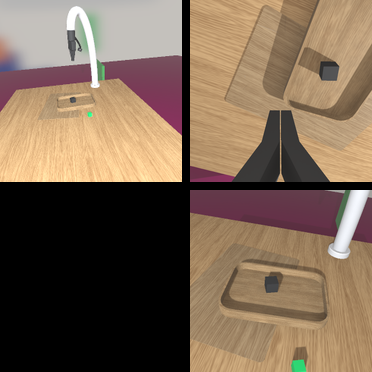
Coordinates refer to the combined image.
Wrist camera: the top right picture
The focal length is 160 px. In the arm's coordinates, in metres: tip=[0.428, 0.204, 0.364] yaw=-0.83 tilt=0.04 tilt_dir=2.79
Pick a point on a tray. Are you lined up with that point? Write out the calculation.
Tray: at (352, 47)
Where the gripper would land: (285, 34)
Error right in the image ~ 0.153 m
Error up in the image ~ -0.027 m
Image right, in the arm's axes = (cos(yaw), sin(yaw)) = (cos(-0.83), sin(-0.83)) = (0.675, -0.738)
Image up, in the arm's axes = (-sin(yaw), cos(yaw)) = (0.738, 0.675)
Move = error right * image right + error up * image up = 0.153 * (0.675, -0.738) + (-0.027) * (0.738, 0.675) = (0.083, -0.131) m
Target = tip + move = (0.428, 0.204) + (0.083, -0.131) = (0.511, 0.073) m
Distance to move = sqrt(0.083**2 + (-0.131)**2) = 0.155 m
Lined up (within 0.02 m)? 0.155 >= 0.02, so no
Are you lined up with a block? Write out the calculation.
Block: at (328, 71)
Where the gripper would land: (285, 34)
Error right in the image ~ 0.099 m
Error up in the image ~ -0.071 m
Image right, in the arm's axes = (cos(yaw), sin(yaw)) = (cos(-0.83), sin(-0.83)) = (0.675, -0.738)
Image up, in the arm's axes = (-sin(yaw), cos(yaw)) = (0.738, 0.675)
Move = error right * image right + error up * image up = 0.099 * (0.675, -0.738) + (-0.071) * (0.738, 0.675) = (0.014, -0.121) m
Target = tip + move = (0.428, 0.204) + (0.014, -0.121) = (0.442, 0.083) m
Distance to move = sqrt(0.014**2 + (-0.121)**2) = 0.122 m
Lined up (within 0.02 m)? 0.122 >= 0.02, so no
